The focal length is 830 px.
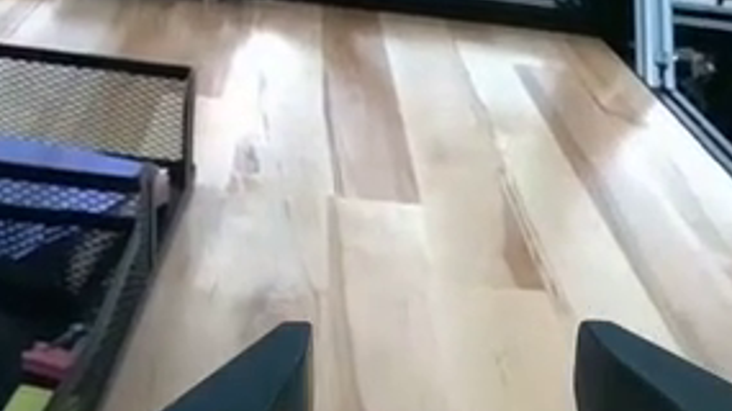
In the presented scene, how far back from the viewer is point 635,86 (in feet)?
1.92

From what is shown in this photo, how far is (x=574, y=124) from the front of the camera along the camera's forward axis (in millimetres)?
505

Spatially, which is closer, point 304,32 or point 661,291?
point 661,291

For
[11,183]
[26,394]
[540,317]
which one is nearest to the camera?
[26,394]

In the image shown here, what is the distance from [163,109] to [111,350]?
0.13m

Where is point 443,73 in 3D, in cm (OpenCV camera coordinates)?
(5.2, -8.8, 55.8)

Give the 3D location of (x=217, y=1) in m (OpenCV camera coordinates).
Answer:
(-0.112, -0.154, 0.631)

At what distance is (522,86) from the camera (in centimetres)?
55.4

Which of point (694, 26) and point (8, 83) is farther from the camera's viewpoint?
point (694, 26)

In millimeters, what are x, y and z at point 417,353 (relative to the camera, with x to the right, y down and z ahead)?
(18, 52, 294)

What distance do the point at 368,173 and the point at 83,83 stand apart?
0.455 ft

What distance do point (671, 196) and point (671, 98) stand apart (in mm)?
162

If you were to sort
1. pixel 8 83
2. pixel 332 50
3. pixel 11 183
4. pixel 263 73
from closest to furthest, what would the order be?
pixel 11 183, pixel 8 83, pixel 263 73, pixel 332 50

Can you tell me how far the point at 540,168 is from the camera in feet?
1.46

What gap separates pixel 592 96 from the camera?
0.56 metres

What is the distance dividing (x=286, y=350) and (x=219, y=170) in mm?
308

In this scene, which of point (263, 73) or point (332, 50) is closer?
point (263, 73)

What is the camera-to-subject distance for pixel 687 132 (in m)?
0.52

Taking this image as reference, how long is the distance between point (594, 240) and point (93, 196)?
226 millimetres

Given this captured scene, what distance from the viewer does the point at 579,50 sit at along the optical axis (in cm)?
64.2

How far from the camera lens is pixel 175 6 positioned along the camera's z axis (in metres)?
0.60

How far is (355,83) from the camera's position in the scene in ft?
1.70

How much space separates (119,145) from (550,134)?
24.8 cm
